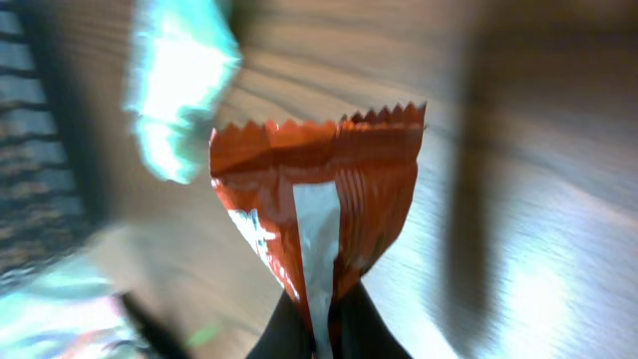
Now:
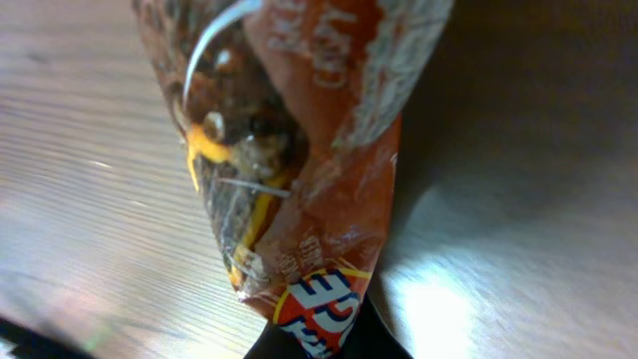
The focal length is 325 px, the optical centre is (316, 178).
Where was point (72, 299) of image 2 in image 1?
[210, 298]
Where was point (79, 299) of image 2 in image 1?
[216, 299]
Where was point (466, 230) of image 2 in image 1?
[487, 304]
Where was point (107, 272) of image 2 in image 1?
[252, 284]
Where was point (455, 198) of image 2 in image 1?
[482, 284]
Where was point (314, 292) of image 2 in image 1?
moved
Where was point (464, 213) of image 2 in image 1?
[486, 294]
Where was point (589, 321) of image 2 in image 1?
out of view
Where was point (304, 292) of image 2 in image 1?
moved
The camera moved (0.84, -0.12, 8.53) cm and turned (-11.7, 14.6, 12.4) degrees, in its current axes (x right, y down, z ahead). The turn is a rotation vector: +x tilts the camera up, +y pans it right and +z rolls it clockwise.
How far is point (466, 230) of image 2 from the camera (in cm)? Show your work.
Same point in image 1: (487, 304)
Lens distortion: small
Without the rotation = (487, 304) rotated by (11.7, -14.6, -12.4) degrees = (400, 199)
Disparity in x = 400 − 466 = -66 px
Pixels from centre = 400 − 316 = 84 px
Depth = (focal length × move right − pixels from centre × move ahead) ÷ disparity = (325 × 0.84 − 84 × 8.53) ÷ (-66) = (273 − 716.52) ÷ (-66) = -443.52 ÷ (-66) = 6.7 cm
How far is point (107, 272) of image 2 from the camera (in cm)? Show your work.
Same point in image 1: (252, 284)
Lens distortion: small
Without the rotation = (252, 284) rotated by (11.7, -14.6, -12.4) degrees = (184, 240)
Disparity in x = 184 − 107 = 77 px
Pixels from centre = 184 − 316 = -132 px
Depth = (focal length × move right − pixels from centre × move ahead) ÷ disparity = (325 × 0.84 − (-132) × 8.53) ÷ 77 = (273 − (-1125.96)) ÷ 77 = 1398.96 ÷ 77 = 18.2 cm
